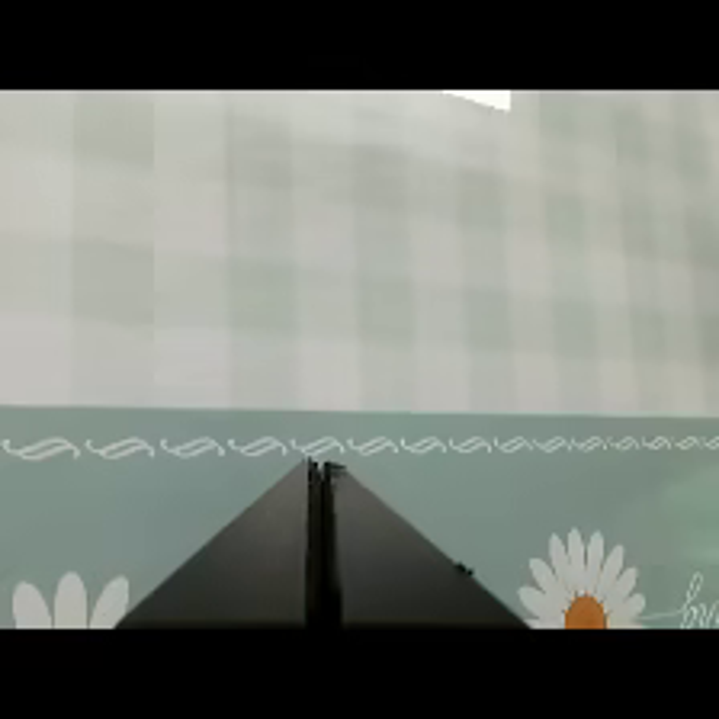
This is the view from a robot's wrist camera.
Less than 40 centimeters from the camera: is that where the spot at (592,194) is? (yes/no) No
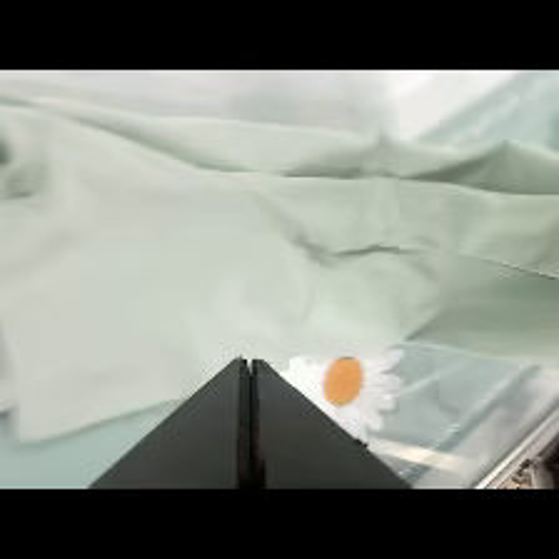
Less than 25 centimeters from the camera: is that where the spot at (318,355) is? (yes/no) No
